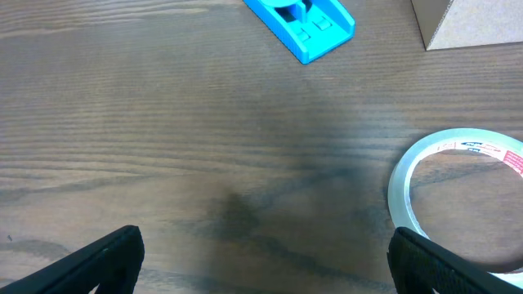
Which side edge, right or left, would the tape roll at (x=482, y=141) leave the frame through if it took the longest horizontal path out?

left

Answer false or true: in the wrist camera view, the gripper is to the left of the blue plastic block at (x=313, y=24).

true

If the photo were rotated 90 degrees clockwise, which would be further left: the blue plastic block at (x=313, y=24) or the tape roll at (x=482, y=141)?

the tape roll

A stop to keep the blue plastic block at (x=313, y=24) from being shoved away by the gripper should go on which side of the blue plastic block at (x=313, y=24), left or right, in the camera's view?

right

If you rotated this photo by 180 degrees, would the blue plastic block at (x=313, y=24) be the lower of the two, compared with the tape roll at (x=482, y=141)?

yes

